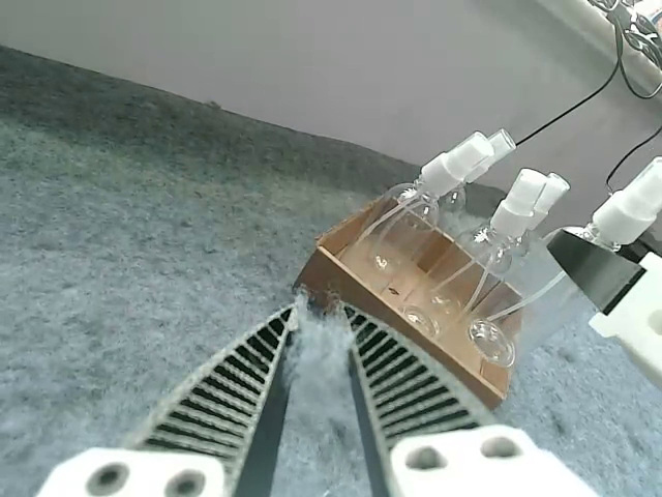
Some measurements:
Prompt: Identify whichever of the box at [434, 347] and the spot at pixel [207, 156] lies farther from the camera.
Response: The spot at pixel [207, 156].

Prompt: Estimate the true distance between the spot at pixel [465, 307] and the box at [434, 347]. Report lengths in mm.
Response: 140 mm.

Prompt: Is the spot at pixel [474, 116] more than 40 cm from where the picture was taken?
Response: Yes.

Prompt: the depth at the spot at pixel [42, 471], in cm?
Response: 17.7 cm.

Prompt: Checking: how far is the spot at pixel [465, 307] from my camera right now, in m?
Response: 0.421 m.

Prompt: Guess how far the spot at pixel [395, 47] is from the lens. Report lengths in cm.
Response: 49.9 cm.

